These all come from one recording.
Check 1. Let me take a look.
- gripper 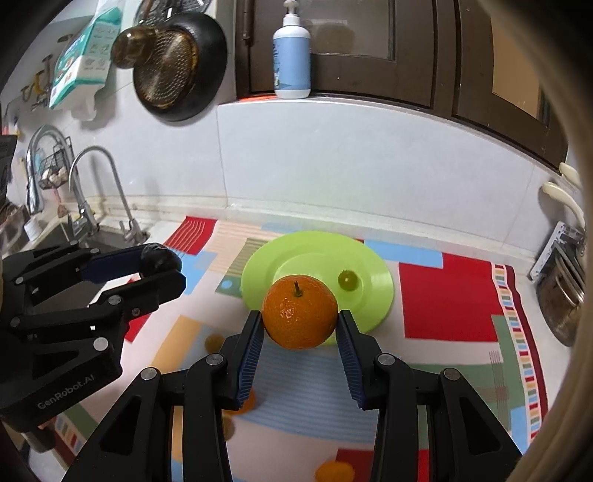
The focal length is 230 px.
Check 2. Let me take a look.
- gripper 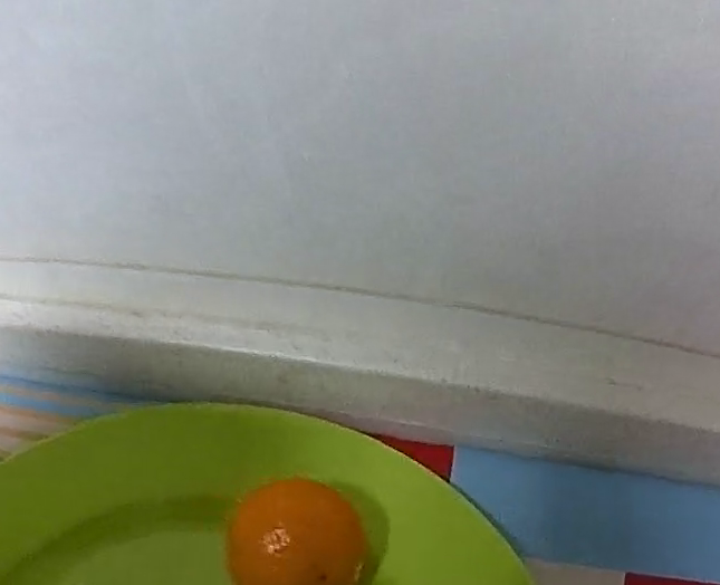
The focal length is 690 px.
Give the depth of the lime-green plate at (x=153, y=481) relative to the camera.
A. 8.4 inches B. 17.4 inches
A.
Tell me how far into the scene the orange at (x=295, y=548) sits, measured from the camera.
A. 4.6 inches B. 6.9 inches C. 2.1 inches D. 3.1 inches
B.
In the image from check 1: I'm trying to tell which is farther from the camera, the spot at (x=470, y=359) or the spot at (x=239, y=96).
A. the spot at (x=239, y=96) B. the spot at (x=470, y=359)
A.
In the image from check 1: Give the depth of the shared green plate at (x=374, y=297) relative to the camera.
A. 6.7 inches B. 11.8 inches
B.
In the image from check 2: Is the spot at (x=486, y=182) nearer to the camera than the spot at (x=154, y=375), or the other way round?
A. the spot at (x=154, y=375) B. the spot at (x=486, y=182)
B.
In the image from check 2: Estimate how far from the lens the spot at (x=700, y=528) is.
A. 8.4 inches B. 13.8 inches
A.
